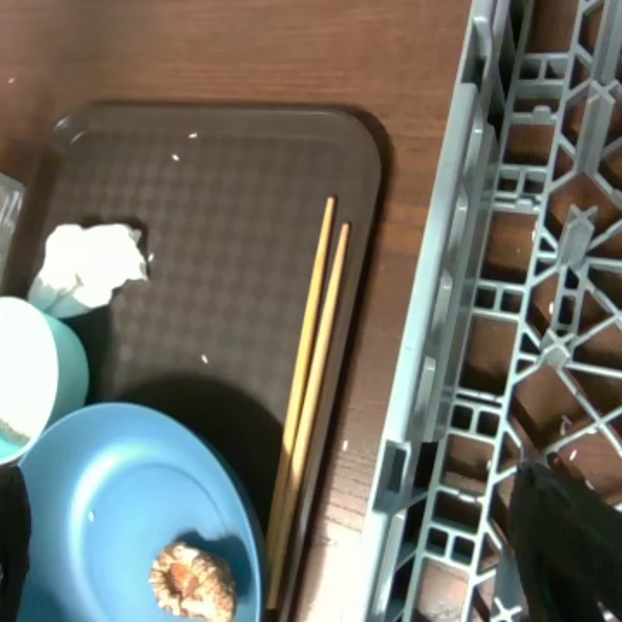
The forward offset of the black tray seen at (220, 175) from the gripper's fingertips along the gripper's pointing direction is 34 centimeters.
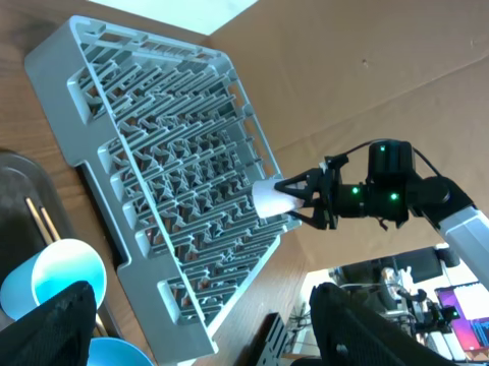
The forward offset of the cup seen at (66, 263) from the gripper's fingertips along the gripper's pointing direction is 19 centimeters.
